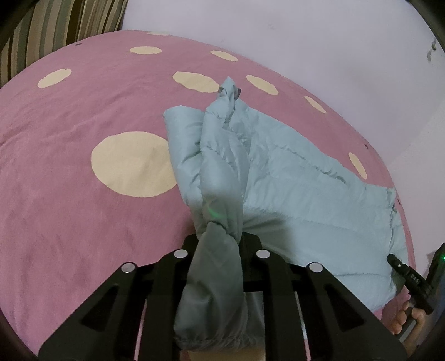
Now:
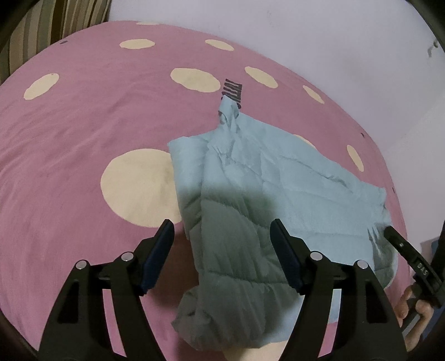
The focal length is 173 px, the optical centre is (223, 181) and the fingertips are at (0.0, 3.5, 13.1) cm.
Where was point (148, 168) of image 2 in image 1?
[136, 148]
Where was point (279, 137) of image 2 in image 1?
[274, 127]
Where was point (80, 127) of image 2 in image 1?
[82, 111]
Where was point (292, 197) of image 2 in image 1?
[280, 184]
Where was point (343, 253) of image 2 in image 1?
[338, 246]
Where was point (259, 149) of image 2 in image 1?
[251, 134]
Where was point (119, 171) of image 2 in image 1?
[110, 148]
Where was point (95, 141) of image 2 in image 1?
[93, 122]
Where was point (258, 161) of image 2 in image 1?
[249, 142]
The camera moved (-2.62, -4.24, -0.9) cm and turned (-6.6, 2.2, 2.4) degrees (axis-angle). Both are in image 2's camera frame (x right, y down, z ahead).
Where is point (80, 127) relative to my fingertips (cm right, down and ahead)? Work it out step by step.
Match in image 1: (82, 111)
Lens distortion: too large to triangulate
Depth by eye ≈ 17.2 cm
Right of the camera ≈ -20.1 cm
Down from the camera ≈ -7.6 cm
Offset = (right, down, depth) − fingertips = (-20.1, -7.6, 17.2) − (0.0, 3.5, 13.1) = (-20.1, -11.1, 4.1) cm
Is that point where the fingertips would close? no
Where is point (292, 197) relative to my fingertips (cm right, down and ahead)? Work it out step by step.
Match in image 1: (280, 184)
Lens distortion: small
With the camera's turn undone = (280, 184) rotated by (6.6, -2.2, -2.4) degrees = (273, 162)
Shift in y = 162 − 197 = -35 px
Pixels from centre = 162 − 181 = -19 px
Depth = (focal length × move down − pixels from centre × move ahead) / shift = (173 × (-4.24) − (-19) × (-0.9)) / (-35) = (-733.52 − 17.1) / (-35) = -750.62 / (-35) = 21.4 cm
Right of the camera ≈ 9.2 cm
Down from the camera ≈ 2.1 cm
Offset = (right, down, depth) − fingertips = (9.2, 2.1, 21.4) − (0.0, 3.5, 13.1) = (9.2, -1.4, 8.3) cm
Is that point where the fingertips would close? no
